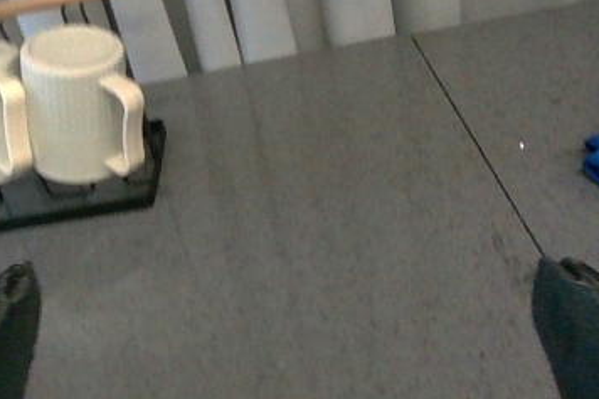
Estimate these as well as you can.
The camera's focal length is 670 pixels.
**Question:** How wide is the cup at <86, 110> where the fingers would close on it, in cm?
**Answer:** 8.4 cm

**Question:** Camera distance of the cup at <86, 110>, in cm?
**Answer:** 47.0 cm

